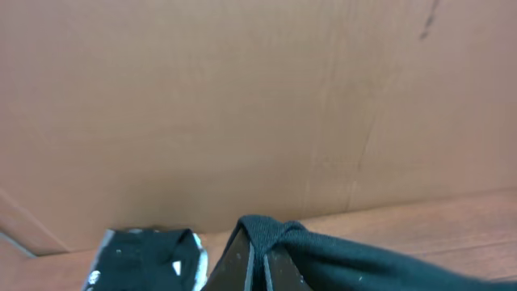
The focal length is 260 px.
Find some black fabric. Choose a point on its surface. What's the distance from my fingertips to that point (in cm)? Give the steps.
Where the fingertips would meet: pixel (256, 239), depth: about 9.5 cm
Black fabric: pixel (139, 255), depth: about 56.4 cm
Forward = object depth - fingertip depth = 56.4 - 9.5 = 46.9 cm
Right of the fingertips: about -25.9 cm
Down from the fingertips: about 20.2 cm
Total distance = sqrt(forward^2 + right^2 + down^2) = sqrt(46.9^2 + (-25.9)^2 + 20.2^2) = 57.3 cm
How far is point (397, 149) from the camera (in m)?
0.67
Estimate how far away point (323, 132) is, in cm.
58.7
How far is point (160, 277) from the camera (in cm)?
54.3
